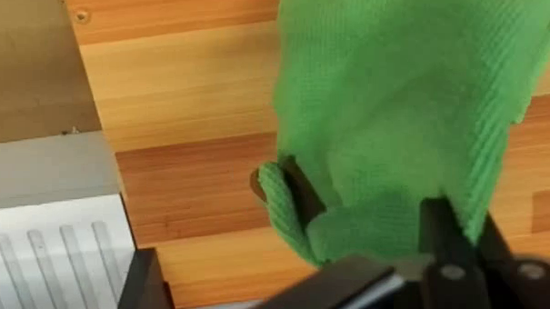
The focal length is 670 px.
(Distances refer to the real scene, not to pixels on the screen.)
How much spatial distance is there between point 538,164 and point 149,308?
0.233m

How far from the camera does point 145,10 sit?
1.113 feet

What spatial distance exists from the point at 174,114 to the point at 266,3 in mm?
78

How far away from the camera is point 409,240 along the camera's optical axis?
0.171 meters

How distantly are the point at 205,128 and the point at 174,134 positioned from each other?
0.69 inches

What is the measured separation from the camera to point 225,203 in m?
0.385

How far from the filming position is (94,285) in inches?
16.13

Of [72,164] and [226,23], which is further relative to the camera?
[72,164]

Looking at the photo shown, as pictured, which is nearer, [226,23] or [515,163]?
[226,23]

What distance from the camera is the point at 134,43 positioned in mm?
346

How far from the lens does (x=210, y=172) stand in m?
0.377

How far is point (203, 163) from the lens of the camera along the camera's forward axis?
0.375 m

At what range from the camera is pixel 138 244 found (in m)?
0.398

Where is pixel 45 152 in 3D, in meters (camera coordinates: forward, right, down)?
(0.457, -0.149, -0.001)

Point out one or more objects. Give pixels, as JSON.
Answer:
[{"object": "towel", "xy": [395, 62]}]

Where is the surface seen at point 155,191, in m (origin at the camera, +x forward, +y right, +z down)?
(0.382, -0.066, 0.021)

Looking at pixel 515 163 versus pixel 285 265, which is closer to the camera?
pixel 515 163

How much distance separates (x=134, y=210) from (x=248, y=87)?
0.099m
